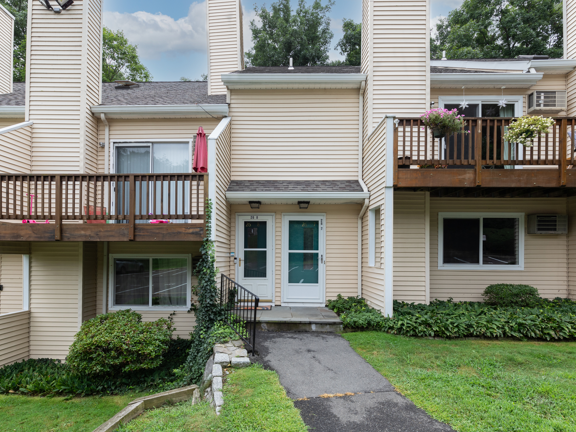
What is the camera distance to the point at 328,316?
21.4 ft

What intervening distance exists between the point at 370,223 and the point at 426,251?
1.34 meters

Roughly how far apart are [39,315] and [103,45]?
18903 millimetres

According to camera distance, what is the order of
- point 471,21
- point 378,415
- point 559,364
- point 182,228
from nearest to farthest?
point 378,415 → point 559,364 → point 182,228 → point 471,21

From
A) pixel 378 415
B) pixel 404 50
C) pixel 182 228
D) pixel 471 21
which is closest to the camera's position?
pixel 378 415

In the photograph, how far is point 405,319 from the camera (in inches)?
232

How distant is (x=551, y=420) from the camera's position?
3013 millimetres

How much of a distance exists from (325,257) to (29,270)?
21.1 feet

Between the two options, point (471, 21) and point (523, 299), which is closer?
point (523, 299)

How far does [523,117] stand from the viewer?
567cm

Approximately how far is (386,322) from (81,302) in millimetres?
6348

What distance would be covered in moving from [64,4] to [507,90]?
10.5m

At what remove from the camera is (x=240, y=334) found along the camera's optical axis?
17.6ft

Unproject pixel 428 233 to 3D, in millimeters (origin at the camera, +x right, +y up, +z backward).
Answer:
(3009, -367, -6862)

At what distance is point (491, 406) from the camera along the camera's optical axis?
3266 millimetres

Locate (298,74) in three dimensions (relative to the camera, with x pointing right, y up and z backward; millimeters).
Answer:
(260, 3279, -7518)

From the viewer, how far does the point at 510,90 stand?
7.82 metres

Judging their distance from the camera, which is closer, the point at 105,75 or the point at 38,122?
the point at 38,122

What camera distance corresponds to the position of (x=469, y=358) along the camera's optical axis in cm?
466

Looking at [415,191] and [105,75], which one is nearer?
[415,191]

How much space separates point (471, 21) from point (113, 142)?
19.9 m

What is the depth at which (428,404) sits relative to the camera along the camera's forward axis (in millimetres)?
3410

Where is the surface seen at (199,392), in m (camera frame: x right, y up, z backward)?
(-1.20, -2.41, -4.48)
